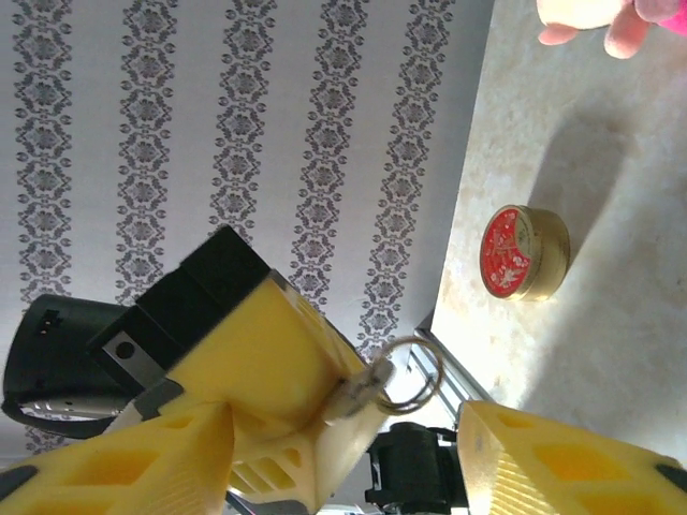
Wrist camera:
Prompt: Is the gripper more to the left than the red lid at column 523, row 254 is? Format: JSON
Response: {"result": true}

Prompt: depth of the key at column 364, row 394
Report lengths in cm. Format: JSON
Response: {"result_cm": 8.5}

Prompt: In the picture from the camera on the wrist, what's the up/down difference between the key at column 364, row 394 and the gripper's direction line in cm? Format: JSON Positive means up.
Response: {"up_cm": 1.1}

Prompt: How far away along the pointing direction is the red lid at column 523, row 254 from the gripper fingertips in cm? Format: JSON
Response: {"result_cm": 29.8}

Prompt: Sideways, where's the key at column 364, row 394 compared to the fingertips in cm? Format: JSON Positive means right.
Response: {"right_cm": 0.4}

